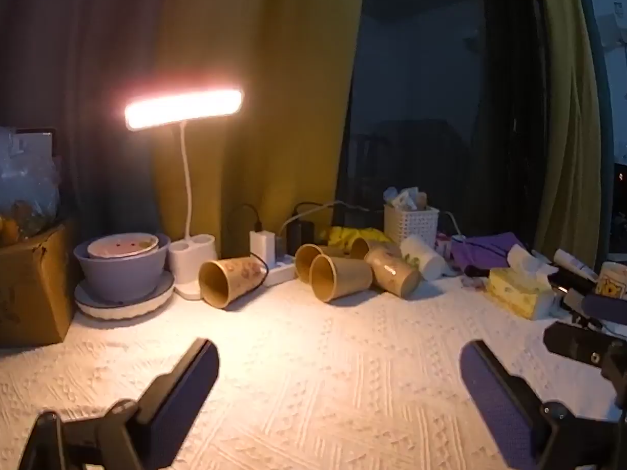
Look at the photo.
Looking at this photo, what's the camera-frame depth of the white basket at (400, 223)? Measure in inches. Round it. 25 in
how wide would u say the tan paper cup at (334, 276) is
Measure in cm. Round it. 6 cm
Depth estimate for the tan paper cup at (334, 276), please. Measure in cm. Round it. 46 cm
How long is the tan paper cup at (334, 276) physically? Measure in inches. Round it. 4 in
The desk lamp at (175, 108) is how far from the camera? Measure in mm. 312 mm
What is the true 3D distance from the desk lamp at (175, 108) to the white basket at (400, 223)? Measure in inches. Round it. 19 in
